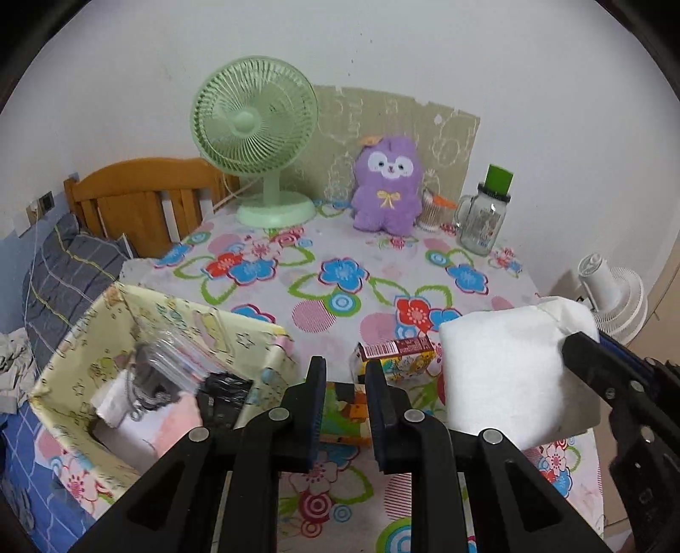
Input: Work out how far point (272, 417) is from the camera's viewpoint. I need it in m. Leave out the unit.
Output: 0.077
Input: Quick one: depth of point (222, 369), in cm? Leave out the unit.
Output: 19.4
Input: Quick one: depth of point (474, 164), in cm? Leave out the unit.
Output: 50.2
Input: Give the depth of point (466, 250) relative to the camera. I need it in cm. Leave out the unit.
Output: 50.0
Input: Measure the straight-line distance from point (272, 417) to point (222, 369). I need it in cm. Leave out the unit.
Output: 14.1
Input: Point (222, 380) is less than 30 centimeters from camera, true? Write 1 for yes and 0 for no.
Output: 1
